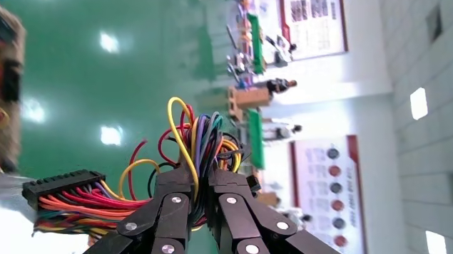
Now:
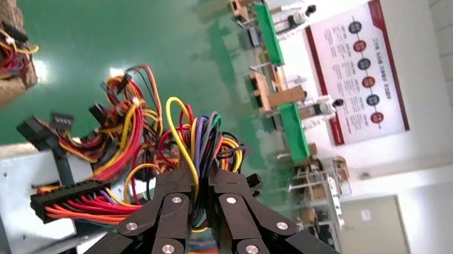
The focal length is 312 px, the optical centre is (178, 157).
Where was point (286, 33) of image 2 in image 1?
[272, 142]
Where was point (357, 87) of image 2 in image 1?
[327, 207]
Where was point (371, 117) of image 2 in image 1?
[335, 239]
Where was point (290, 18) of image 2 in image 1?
[278, 130]
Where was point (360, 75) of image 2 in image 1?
[331, 197]
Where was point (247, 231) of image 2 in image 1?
on the gripper
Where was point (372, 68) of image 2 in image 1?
[342, 194]
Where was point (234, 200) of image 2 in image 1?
on the gripper
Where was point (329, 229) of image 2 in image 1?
out of view
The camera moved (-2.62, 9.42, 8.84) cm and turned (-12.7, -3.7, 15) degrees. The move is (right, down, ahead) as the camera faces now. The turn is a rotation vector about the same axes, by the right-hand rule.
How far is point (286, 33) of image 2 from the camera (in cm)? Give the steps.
Match in image 1: (272, 142)
Lens distortion: small
Corrected for the turn = (272, 142) rotated by (12.7, 3.7, -15) degrees = (282, 42)
Parallax in y = 42 − 33 = 9 px, too small to triangulate
Depth by eye ≈ 414.3 cm
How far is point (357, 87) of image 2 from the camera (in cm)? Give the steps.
Match in image 1: (327, 207)
Lens distortion: small
Corrected for the turn = (327, 207) rotated by (12.7, 3.7, -15) degrees = (352, 94)
Parallax in y = 94 − 87 = 7 px, too small to triangulate
Depth by eye ≈ 406.5 cm
